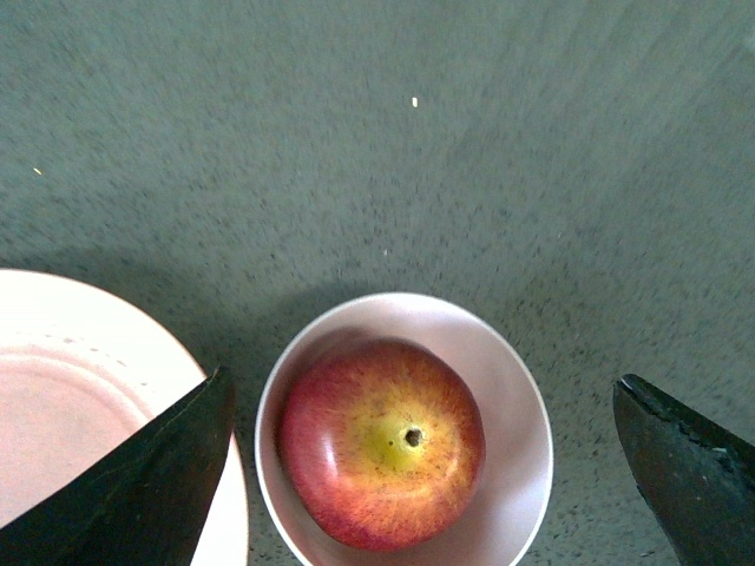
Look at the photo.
[request] Using the bowl at [493, 531] as the anchor, say whether the plate at [90, 368] is right or left of it in the image.
A. right B. left
[reply] B
[request] Would the gripper fingertips undershoot the bowl at [493, 531] given a forward move of 0.045 m?
A. No B. Yes
[reply] A
[request] Compared with the apple, is the plate at [90, 368] on the right or the left in the picture?
A. left B. right
[reply] A
[request] Using the plate at [90, 368] as the anchor, which vertical direction in the image is the bowl at [493, 531]? Select up or down.
A. up B. down
[reply] B
[request] In the image, should the apple move up or down to reach the bowl at [493, 531]?
A. up B. down
[reply] B
